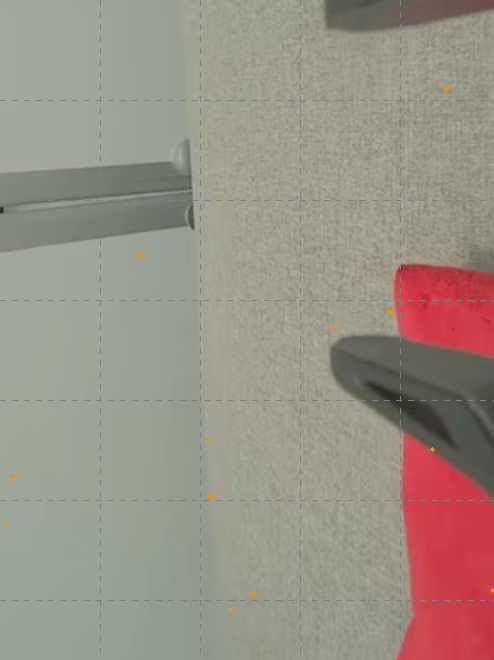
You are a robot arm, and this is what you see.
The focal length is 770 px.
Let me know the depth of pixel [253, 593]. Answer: The distance from the camera to pixel [253, 593] is 50.0 cm.
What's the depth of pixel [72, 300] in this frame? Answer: Measured from the camera, pixel [72, 300] is 80.2 cm away.
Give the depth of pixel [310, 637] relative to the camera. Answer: Measured from the camera, pixel [310, 637] is 43.6 cm away.
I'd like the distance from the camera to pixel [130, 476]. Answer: By my estimate, pixel [130, 476] is 87.1 cm from the camera.
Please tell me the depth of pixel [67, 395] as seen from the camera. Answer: The image puts pixel [67, 395] at a depth of 82.0 cm.
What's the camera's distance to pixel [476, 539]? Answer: The z-distance from the camera to pixel [476, 539] is 24.3 cm.
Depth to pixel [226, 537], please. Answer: Pixel [226, 537] is at a depth of 53.0 cm.
